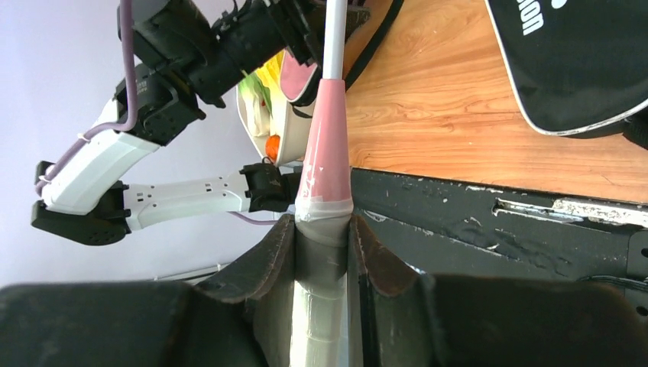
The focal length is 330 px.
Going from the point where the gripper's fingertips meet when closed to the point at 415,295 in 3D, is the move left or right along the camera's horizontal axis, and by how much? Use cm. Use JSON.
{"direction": "right", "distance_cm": 1.8}

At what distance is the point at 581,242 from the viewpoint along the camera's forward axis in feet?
0.82

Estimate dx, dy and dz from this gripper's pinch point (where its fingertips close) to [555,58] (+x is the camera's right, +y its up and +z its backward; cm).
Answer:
(17.5, 10.7, -8.4)

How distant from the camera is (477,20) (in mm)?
309

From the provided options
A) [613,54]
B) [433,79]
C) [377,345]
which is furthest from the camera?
[433,79]

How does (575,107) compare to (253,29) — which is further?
(253,29)

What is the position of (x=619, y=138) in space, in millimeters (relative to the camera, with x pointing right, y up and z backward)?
(206, 30, -224)

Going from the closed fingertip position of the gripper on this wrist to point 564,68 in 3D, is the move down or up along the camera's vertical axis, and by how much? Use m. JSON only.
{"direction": "up", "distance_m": 0.098}

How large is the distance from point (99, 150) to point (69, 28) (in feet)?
1.76

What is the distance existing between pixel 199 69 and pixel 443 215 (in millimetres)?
313

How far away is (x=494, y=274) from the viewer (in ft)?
1.06

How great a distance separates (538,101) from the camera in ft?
0.82

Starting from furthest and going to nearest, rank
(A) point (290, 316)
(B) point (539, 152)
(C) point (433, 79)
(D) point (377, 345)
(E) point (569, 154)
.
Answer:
(C) point (433, 79)
(B) point (539, 152)
(E) point (569, 154)
(A) point (290, 316)
(D) point (377, 345)

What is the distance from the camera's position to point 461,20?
0.32m

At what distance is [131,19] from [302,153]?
42.7 centimetres

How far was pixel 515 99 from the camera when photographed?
0.29 metres

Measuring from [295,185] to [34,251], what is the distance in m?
0.64

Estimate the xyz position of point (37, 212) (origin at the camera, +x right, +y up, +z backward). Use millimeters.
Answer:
(-362, -39, -413)

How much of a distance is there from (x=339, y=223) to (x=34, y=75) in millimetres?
883

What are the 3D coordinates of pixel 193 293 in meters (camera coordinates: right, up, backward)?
(-0.016, -0.014, -0.040)

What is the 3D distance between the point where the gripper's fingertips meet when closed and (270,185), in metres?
0.45

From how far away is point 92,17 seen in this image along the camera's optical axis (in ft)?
2.39

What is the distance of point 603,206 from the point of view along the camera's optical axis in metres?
0.24

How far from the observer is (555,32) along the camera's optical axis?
9.09 inches

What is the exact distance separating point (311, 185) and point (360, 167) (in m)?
0.41

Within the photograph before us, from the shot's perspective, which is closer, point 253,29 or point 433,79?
point 253,29

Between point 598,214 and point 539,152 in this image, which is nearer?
point 598,214
